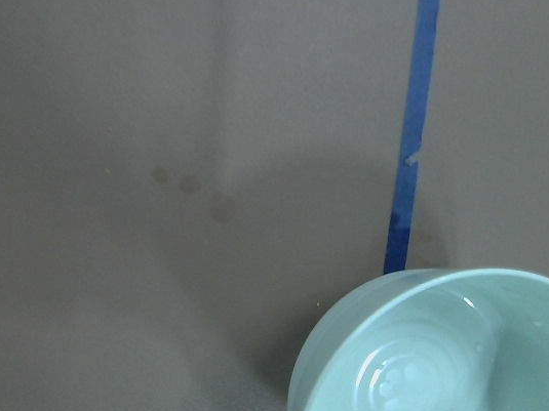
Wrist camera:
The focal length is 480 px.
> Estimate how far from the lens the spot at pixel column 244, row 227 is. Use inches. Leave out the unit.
7.6
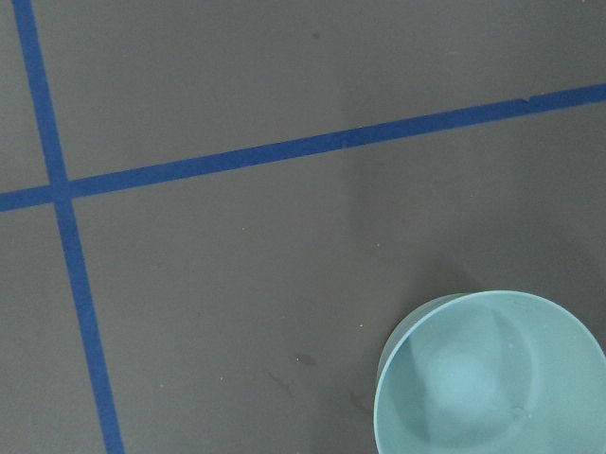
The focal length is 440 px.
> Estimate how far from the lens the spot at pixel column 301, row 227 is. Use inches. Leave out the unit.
9.9
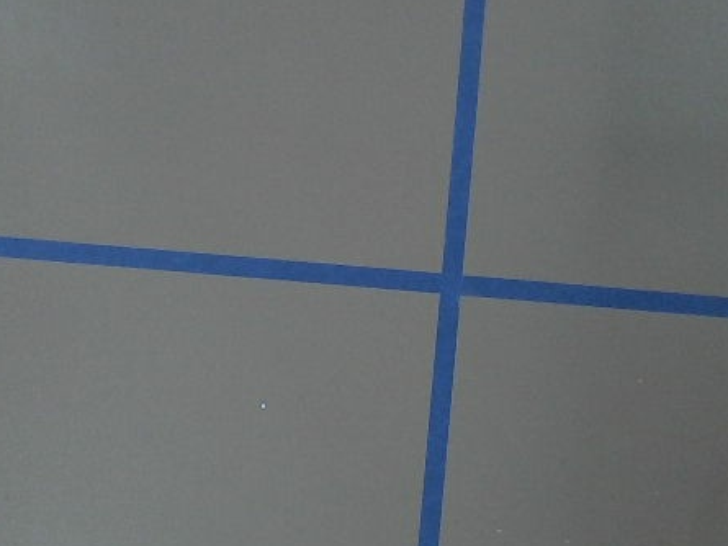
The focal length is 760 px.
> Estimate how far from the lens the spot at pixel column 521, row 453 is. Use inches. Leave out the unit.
15.0
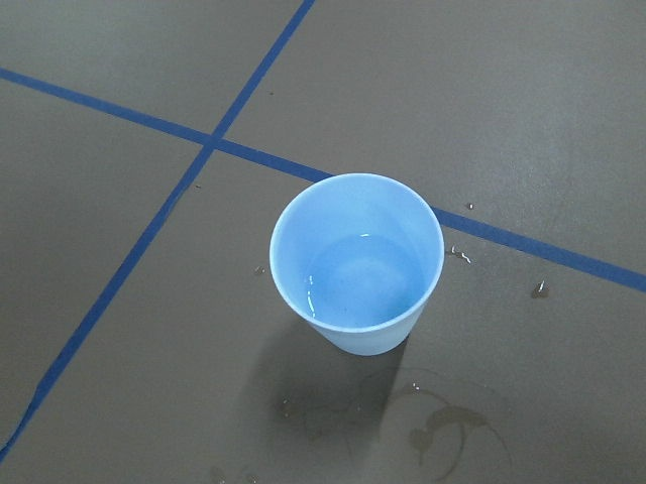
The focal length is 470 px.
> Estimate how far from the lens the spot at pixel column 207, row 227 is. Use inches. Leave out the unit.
12.5
